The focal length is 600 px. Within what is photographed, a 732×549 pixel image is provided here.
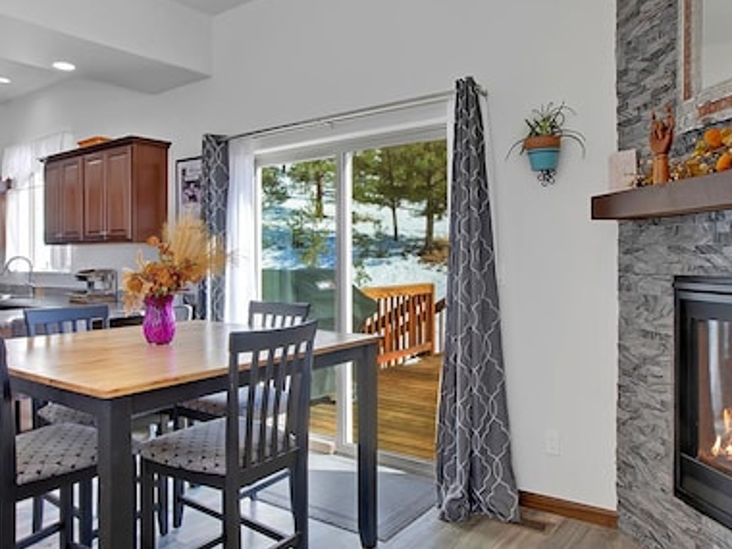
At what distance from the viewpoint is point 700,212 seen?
7.16 ft

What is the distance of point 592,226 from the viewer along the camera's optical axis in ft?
9.14

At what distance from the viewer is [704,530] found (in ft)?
7.30

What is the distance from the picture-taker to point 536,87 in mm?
2932

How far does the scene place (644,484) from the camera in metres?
2.57

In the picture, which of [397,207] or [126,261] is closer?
[397,207]

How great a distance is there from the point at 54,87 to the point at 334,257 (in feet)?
12.8

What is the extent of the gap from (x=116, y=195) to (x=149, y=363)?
3002mm

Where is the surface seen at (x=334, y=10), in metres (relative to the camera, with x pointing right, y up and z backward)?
(-0.20, 1.66, -3.75)

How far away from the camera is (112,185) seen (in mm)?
4801

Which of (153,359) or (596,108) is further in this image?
(596,108)

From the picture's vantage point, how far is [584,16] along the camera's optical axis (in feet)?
9.13

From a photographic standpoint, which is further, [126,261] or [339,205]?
[126,261]

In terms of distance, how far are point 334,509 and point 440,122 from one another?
2.17 m

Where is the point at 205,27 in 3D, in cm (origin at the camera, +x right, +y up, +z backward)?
(-118, 182, -444)

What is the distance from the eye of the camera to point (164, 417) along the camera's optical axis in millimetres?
3413

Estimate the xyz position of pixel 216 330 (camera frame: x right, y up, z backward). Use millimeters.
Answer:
(-773, -288, -3145)

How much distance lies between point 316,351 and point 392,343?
1481 mm

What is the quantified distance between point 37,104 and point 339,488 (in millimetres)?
5238

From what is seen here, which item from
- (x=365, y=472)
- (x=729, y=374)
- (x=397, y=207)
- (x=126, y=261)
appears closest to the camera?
(x=729, y=374)

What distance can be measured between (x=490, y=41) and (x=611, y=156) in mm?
960

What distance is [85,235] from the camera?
16.5 ft

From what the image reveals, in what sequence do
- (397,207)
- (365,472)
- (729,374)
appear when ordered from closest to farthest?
1. (729,374)
2. (365,472)
3. (397,207)
